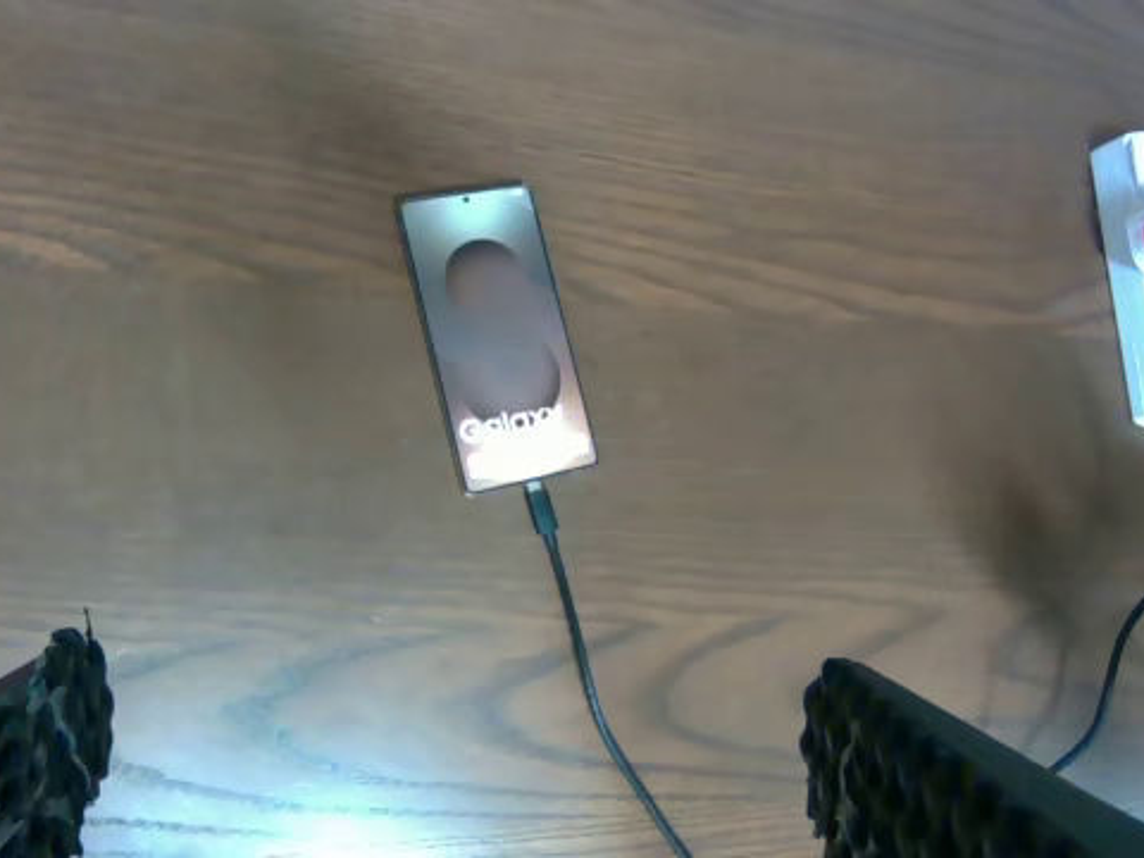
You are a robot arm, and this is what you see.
1. What is the longest measurement of the phone? [mm]
161 mm.
